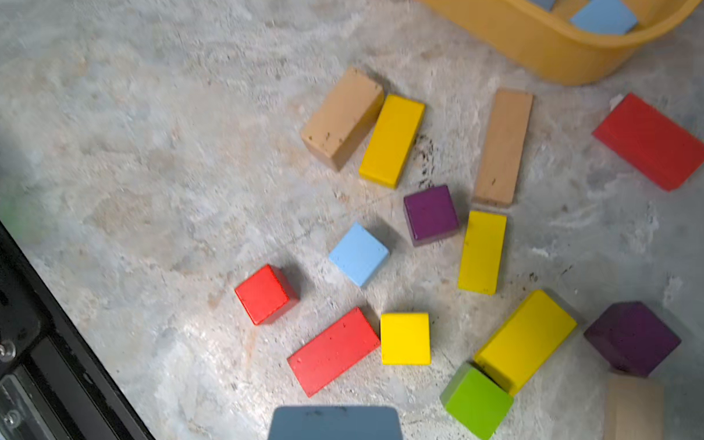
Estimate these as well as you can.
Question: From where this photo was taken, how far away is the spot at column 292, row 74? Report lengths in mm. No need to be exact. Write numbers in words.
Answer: Three hundred thirty millimetres

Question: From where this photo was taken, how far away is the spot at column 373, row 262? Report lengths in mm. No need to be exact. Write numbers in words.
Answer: Two hundred sixty-two millimetres

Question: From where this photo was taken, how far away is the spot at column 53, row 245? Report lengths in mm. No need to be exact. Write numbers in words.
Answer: Three hundred twenty-two millimetres

